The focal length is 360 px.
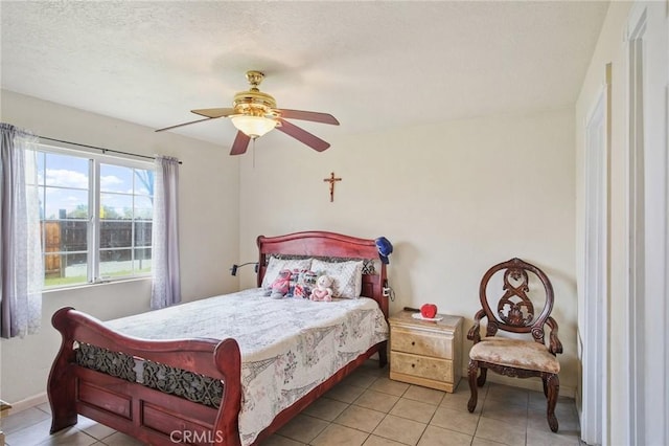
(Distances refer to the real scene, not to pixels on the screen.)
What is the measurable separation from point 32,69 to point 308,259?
2.85m

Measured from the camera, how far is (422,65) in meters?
2.35

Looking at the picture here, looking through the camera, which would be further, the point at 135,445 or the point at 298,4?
the point at 135,445

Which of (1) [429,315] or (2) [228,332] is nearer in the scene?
(2) [228,332]

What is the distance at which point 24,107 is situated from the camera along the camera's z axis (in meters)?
2.91

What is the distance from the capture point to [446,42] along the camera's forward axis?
2.04 m

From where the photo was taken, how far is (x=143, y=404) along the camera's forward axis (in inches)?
83.7

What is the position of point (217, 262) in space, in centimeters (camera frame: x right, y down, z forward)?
(-152, 51, 468)

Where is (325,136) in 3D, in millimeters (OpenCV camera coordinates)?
(-103, -1002, 4160)

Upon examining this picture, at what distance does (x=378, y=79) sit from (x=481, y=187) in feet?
5.18

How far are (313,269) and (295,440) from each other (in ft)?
5.85

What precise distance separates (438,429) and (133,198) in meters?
3.59

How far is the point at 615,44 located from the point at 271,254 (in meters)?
3.77

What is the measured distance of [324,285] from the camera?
3.65 metres

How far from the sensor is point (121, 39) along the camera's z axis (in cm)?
204

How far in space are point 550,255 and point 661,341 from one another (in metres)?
2.34

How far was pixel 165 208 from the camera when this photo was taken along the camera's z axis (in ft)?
12.8

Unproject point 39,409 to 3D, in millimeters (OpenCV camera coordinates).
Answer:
(-2354, 1488, 2855)

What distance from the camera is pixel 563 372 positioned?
311 cm

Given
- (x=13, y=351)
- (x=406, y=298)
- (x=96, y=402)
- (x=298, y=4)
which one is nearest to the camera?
(x=298, y=4)

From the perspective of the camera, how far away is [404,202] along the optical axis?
12.6ft

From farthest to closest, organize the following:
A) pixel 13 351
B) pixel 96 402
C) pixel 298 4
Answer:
pixel 13 351, pixel 96 402, pixel 298 4
